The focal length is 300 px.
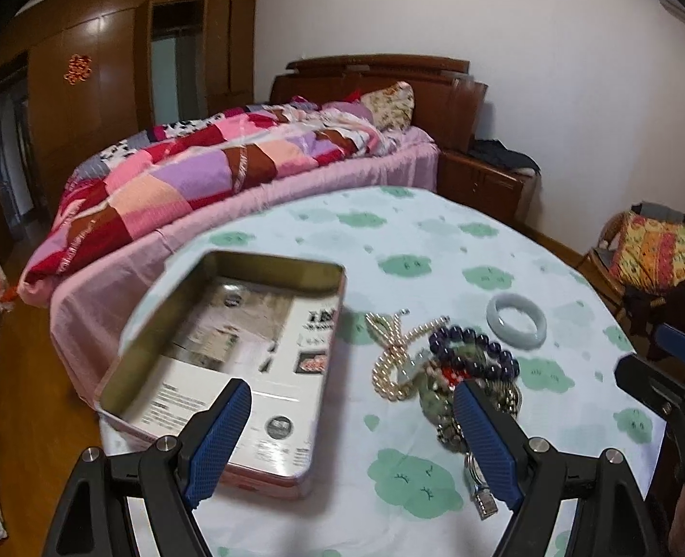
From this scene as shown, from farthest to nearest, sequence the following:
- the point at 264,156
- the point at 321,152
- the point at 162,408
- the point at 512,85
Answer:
the point at 512,85, the point at 321,152, the point at 264,156, the point at 162,408

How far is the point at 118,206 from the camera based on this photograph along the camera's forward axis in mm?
667

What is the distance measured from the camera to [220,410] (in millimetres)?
84

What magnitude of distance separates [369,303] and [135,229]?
731mm

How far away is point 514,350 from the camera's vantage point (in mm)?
248

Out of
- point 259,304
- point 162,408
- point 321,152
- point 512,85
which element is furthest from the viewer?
point 512,85

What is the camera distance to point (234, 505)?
13.5cm

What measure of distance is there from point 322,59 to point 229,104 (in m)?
1.367

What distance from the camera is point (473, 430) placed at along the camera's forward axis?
0.274 ft

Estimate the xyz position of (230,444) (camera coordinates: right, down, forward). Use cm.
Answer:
(-3.9, 5.5, 8.5)

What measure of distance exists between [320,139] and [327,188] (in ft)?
1.070

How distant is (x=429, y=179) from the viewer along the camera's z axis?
1571 millimetres

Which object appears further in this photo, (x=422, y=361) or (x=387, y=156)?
(x=387, y=156)

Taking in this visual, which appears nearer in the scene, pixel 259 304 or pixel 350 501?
pixel 350 501

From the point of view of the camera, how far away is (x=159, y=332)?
0.214m

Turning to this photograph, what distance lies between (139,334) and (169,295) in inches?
1.90

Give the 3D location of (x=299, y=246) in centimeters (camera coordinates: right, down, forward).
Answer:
(-5.5, -4.1, 37.7)

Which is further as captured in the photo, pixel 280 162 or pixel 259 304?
pixel 280 162

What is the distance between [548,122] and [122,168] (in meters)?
2.137

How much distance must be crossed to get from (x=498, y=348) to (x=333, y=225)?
0.275m

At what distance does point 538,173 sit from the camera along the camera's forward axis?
1416 mm

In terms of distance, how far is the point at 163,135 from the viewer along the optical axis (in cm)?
154.5

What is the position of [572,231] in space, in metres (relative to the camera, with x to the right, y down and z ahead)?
(1.442, -0.335, 1.446)
